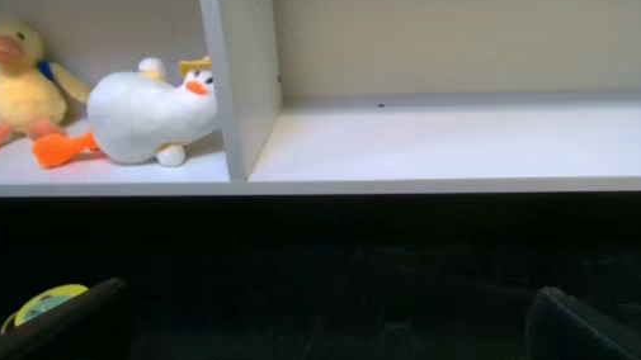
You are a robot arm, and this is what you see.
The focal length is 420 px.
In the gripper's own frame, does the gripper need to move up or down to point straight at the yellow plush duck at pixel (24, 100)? down
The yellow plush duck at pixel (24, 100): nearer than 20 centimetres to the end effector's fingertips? no
